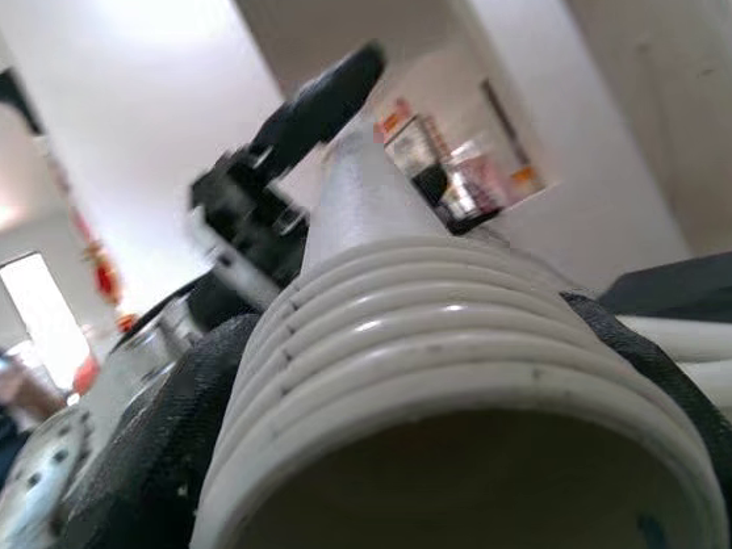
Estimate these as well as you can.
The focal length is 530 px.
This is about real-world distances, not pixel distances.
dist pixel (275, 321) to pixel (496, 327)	2.8 cm.
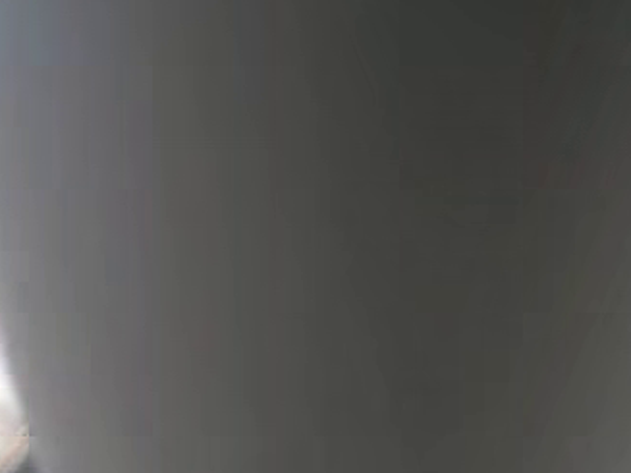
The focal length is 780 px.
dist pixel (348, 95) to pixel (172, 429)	2.6 cm.
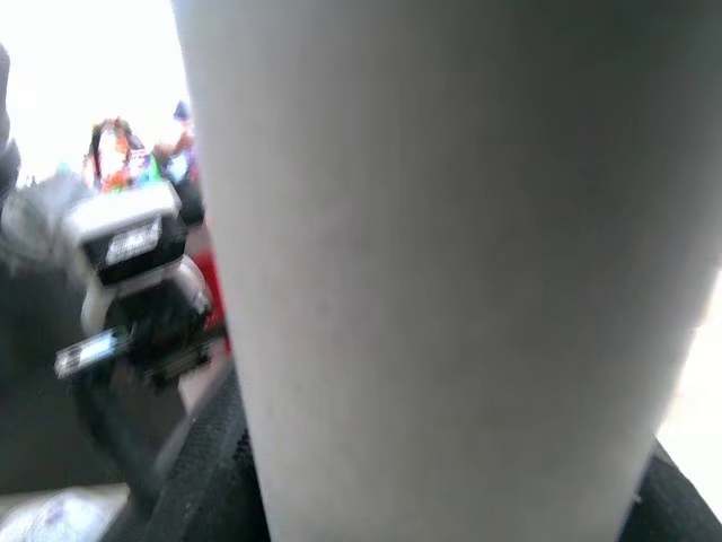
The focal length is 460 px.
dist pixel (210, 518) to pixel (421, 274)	4.2 cm.
